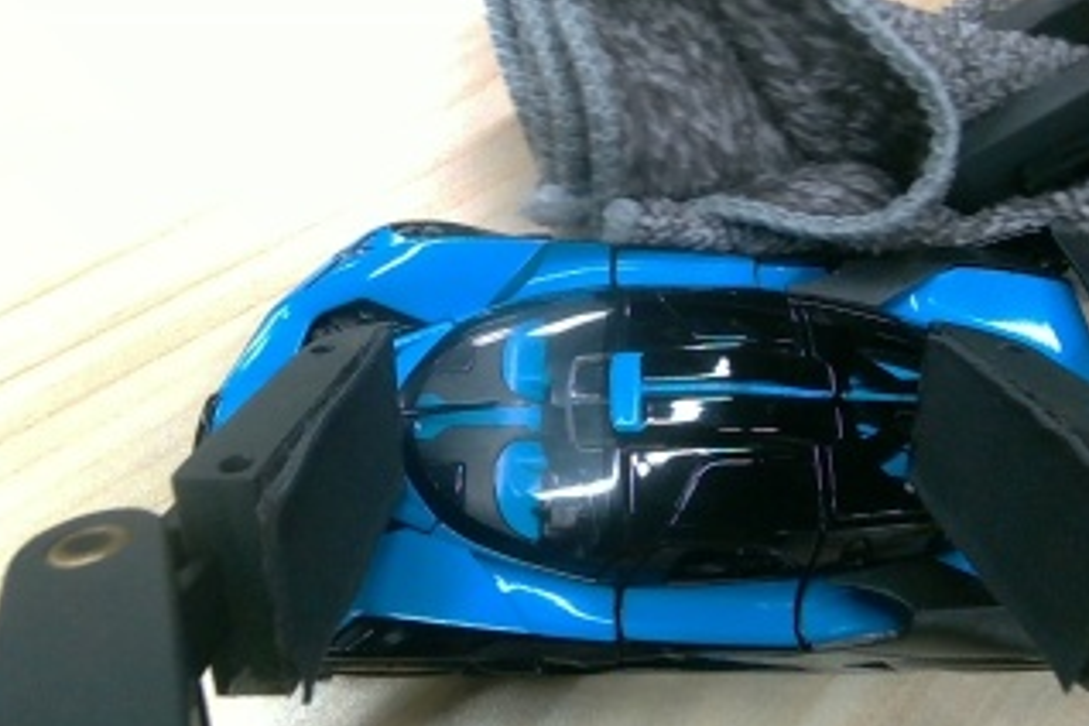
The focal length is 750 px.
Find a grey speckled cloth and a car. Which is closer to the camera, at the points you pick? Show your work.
Grey speckled cloth: at (744, 97), depth ≈ 12.8 cm
Car: at (659, 515), depth ≈ 8.6 cm
Depths: 8.6 < 12.8
Answer: car
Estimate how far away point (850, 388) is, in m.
0.093
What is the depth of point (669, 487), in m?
0.087
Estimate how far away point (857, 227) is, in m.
0.106
